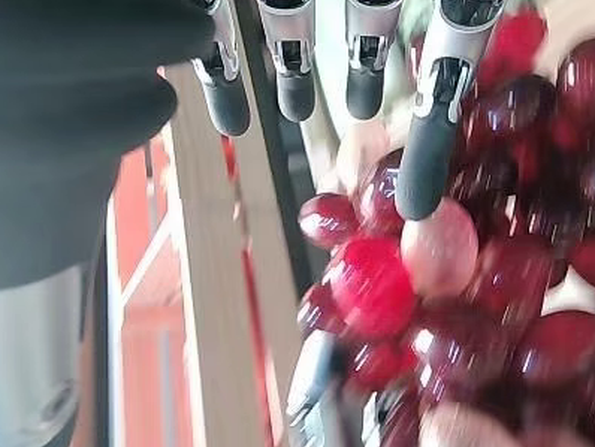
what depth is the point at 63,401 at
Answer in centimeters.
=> Approx. 8.0cm.
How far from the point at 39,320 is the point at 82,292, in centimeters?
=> Approx. 0.7cm.
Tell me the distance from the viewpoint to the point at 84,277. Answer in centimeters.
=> Approx. 7.2cm.
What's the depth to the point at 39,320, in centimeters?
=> Approx. 6.8cm.
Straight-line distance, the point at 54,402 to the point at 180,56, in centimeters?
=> Approx. 5.6cm.
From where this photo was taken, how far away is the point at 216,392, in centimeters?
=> Approx. 44.2cm.
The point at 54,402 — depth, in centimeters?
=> Approx. 7.7cm.
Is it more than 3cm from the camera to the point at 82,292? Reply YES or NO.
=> YES.
